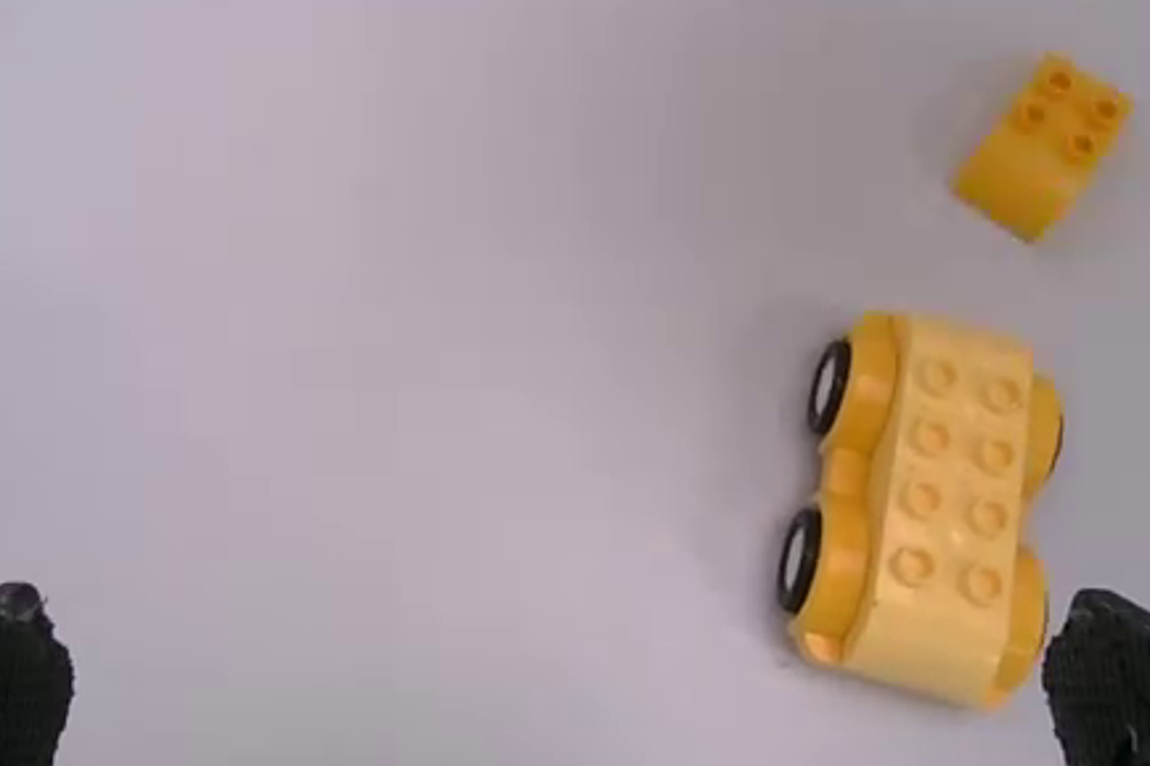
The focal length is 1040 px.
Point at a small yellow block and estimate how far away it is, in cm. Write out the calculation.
Pixel: (1042, 147)
Opposite edges: (993, 218), (1093, 78)
Apparent span = √((1093 - 993)² + (218 - 78)²) = 172 px
Physical span ≈ 5.4 cm
Depth = focal length × physical span / apparent span = 1040 × 5.4 / 172 = 32.7 cm
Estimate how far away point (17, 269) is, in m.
0.303
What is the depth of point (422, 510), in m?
0.280
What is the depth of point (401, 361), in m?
0.296
